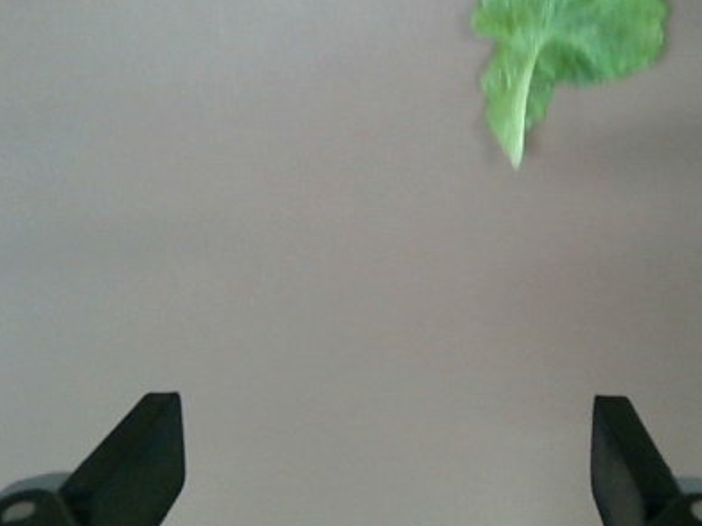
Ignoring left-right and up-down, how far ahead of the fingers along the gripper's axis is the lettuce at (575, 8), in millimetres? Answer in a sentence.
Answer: The forward distance from the fingertips along the gripper's axis to the lettuce at (575, 8) is 333 millimetres.
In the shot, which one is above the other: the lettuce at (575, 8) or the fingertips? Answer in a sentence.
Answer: The lettuce at (575, 8) appears above the fingertips in the shot.
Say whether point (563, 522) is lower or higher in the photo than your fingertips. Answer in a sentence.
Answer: Point (563, 522) is lower in the photo.
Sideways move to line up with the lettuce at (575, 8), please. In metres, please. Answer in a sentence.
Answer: The left/right displacement of the lettuce at (575, 8) relative to the tool tip is 0.110 metres to the right.
